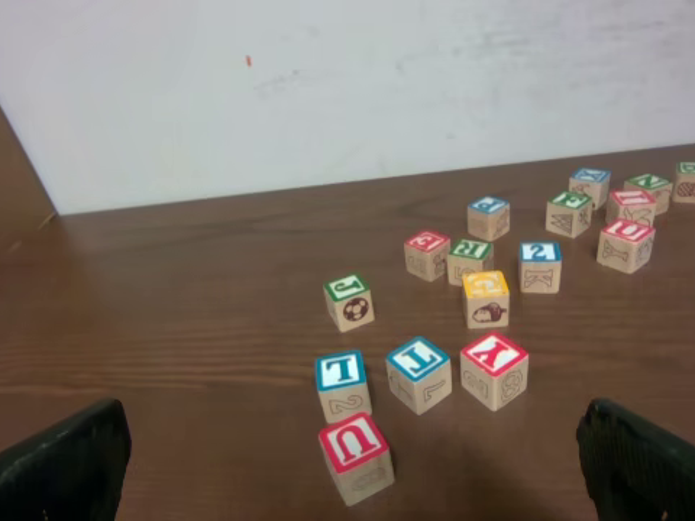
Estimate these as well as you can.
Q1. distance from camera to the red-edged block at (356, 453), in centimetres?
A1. 24.3 cm.

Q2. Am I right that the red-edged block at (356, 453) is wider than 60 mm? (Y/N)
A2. N.

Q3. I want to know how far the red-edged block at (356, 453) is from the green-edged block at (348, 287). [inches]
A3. 5.9 in.

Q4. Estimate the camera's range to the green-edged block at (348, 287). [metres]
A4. 0.370 m.

